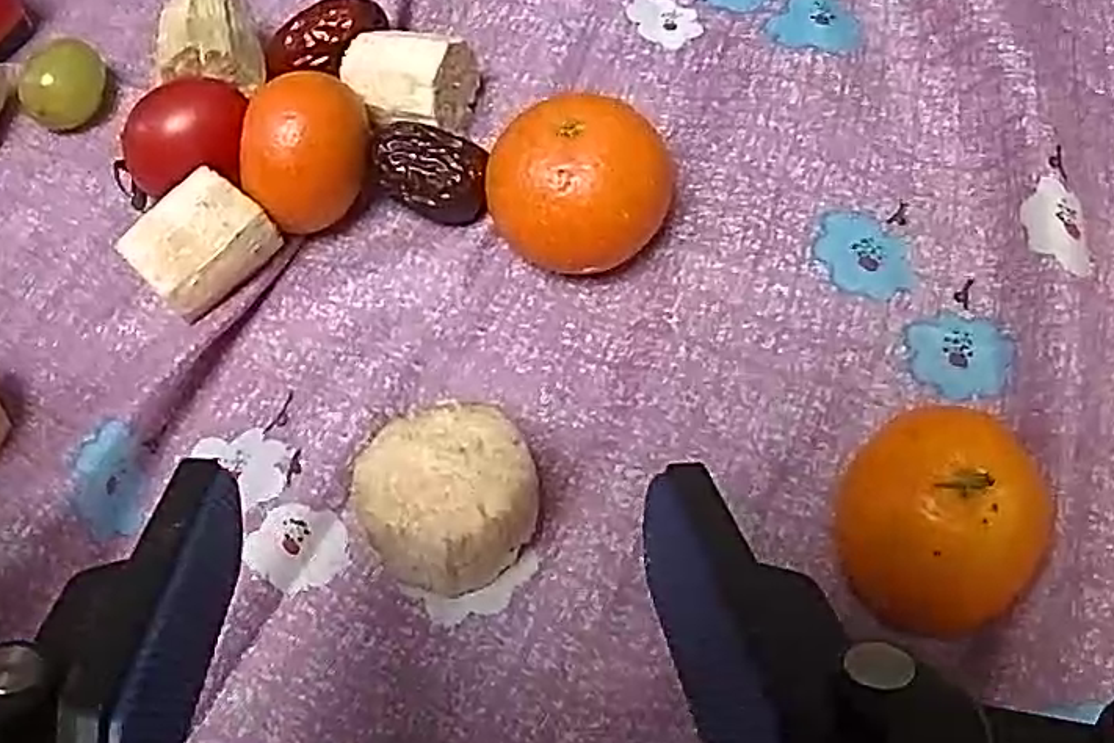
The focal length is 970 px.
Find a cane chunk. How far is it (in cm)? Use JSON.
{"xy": [445, 494], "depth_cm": 14.7}
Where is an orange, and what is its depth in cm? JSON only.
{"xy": [942, 519], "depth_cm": 12.1}
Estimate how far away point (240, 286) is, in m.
0.202
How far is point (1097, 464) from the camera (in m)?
0.144
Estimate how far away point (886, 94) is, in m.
0.210
